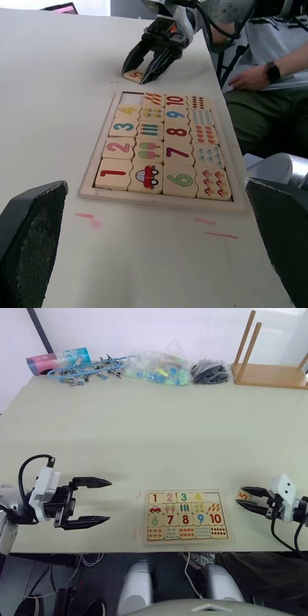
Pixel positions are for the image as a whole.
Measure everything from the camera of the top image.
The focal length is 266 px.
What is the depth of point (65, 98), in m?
0.339
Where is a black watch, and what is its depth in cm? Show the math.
Position in the image: (272, 72)
Opposite edges: (270, 62), (274, 82)
Apparent size = √((274 − 270)² + (82 − 62)²) = 20 px
Actual size ≈ 7.0 cm
Distance = focal length × actual size / apparent size = 266 × 7.0 / 20 = 93.1 cm
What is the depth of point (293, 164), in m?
0.400
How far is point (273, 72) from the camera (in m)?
0.871
